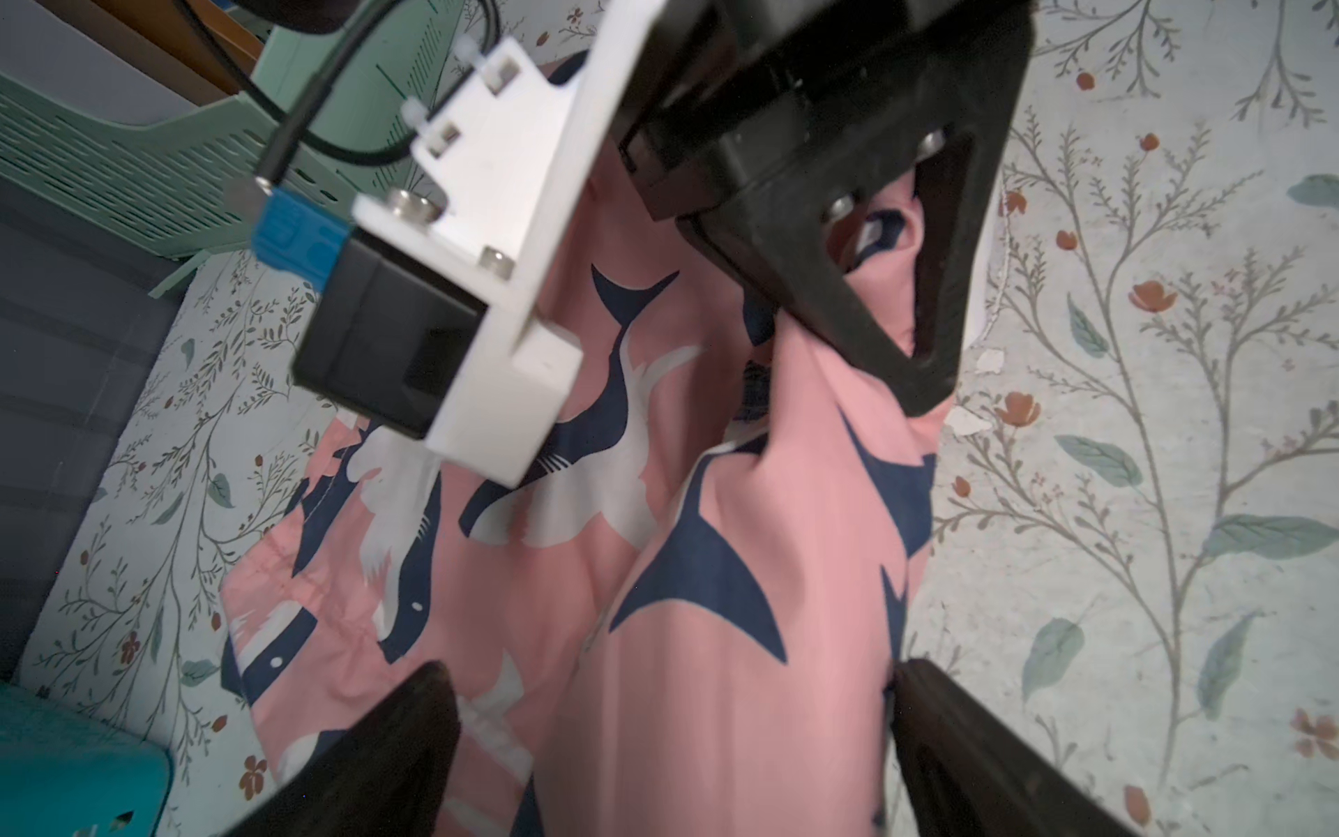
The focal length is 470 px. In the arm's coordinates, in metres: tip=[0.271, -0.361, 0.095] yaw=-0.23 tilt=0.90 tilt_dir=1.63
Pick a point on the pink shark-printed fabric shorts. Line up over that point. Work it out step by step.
Pink shark-printed fabric shorts: at (750, 591)
Going straight down, the gripper lands at: (748, 653)
Offset right in the image ≈ 0.018 m
Offset up in the image ≈ 0.015 m
Image right, in the arm's axes = (cos(yaw), sin(yaw)) = (cos(-0.23), sin(-0.23)) = (0.974, -0.228)
Image up, in the arm's axes = (-sin(yaw), cos(yaw)) = (0.228, 0.974)
Move = offset right × image right + offset up × image up = 0.018 × (0.974, -0.228) + 0.015 × (0.228, 0.974) = (0.021, 0.011) m
Target = tip + move = (0.271, -0.361) + (0.021, 0.011) = (0.292, -0.350) m
Distance to move = √(0.021² + 0.011²) = 0.024 m
Lined up before the move (within 0.02 m)? 0.024 ≥ 0.02, so no
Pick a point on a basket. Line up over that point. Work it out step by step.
Basket: at (141, 178)
Going straight down, the gripper lands at: (748, 653)
Offset right in the image ≈ -0.355 m
Offset up in the image ≈ 0.255 m
Image right, in the arm's axes = (cos(yaw), sin(yaw)) = (cos(-0.23), sin(-0.23)) = (0.974, -0.228)
Image up, in the arm's axes = (-sin(yaw), cos(yaw)) = (0.228, 0.974)
Move = offset right × image right + offset up × image up = -0.355 × (0.974, -0.228) + 0.255 × (0.228, 0.974) = (-0.288, 0.329) m
Target = tip + move = (0.271, -0.361) + (-0.288, 0.329) = (-0.017, -0.032) m
Distance to move = √((-0.288)² + 0.329²) = 0.437 m
Lined up before the move (within 0.02 m)? 0.437 ≥ 0.02, so no
